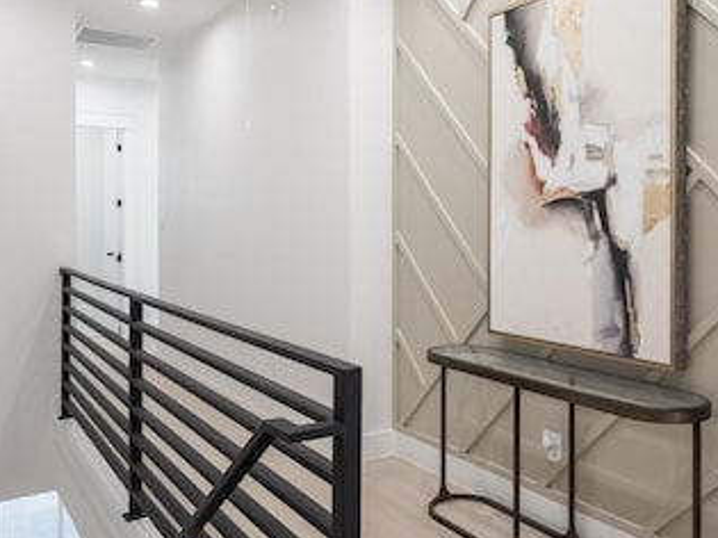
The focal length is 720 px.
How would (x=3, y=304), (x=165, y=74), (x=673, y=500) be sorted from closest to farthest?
(x=673, y=500) < (x=3, y=304) < (x=165, y=74)

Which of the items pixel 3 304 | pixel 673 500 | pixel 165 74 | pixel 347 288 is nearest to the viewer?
pixel 673 500

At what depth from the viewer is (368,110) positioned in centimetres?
359

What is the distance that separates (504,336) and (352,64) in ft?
5.11

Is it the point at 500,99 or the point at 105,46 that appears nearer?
the point at 500,99

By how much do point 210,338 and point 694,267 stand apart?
11.8ft

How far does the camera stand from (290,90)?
4077 mm

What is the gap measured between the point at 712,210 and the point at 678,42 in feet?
1.78

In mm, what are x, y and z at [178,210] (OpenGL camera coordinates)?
(-1441, 482, -5882)

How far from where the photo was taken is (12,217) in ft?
14.6

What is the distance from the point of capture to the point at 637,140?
233 cm

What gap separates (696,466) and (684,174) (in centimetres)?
89

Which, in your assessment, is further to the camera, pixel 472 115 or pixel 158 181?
pixel 158 181

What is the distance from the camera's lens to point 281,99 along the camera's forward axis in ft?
13.7

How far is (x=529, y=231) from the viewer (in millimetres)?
2788

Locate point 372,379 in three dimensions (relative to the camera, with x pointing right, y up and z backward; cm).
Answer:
(8, -55, -366)

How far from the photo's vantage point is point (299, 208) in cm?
401

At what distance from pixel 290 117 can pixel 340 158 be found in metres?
0.62

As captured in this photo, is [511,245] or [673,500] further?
[511,245]

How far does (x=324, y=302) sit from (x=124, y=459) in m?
1.21

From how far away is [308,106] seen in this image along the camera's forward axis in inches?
153

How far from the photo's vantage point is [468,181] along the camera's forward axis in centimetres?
319

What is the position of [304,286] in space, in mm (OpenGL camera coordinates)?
(-291, -86, -3974)
